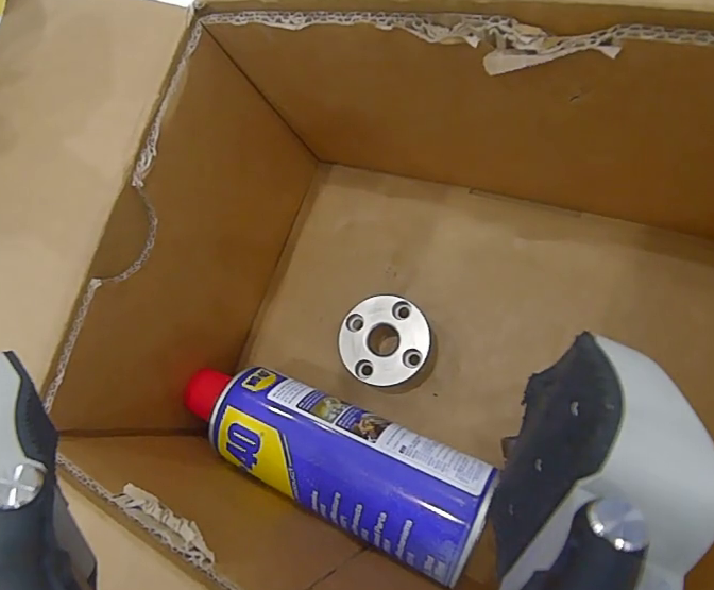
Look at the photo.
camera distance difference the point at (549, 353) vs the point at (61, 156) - 5.8 cm
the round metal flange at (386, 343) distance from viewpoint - 32.5 cm
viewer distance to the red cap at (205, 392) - 31.7 cm
